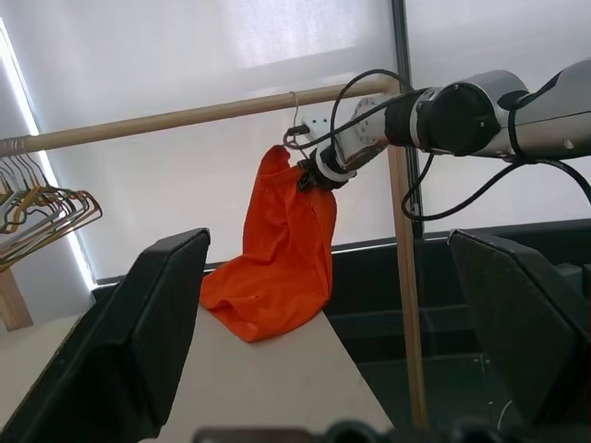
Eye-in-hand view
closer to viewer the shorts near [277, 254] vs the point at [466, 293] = the point at [466, 293]
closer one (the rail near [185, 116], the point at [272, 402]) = the point at [272, 402]
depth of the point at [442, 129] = 343 millimetres
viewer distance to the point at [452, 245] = 104 millimetres
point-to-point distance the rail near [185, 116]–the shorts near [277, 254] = 305 millimetres
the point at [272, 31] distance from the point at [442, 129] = 913 millimetres
